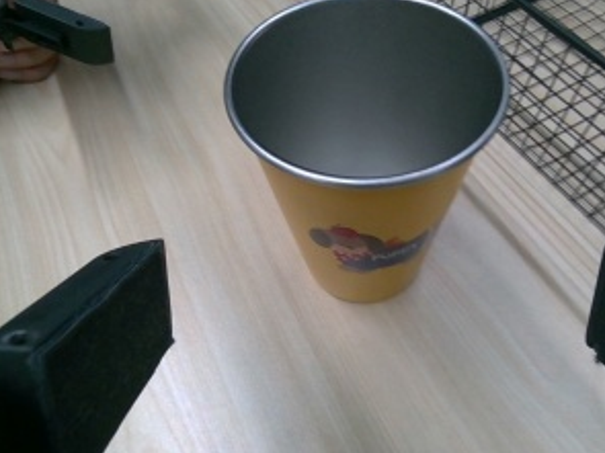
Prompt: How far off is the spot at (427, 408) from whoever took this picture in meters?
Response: approx. 0.186 m

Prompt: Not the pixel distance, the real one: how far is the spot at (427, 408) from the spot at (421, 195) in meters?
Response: approx. 0.108 m

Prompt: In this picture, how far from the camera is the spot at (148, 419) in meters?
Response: approx. 0.198 m

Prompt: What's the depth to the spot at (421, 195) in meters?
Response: approx. 0.124 m

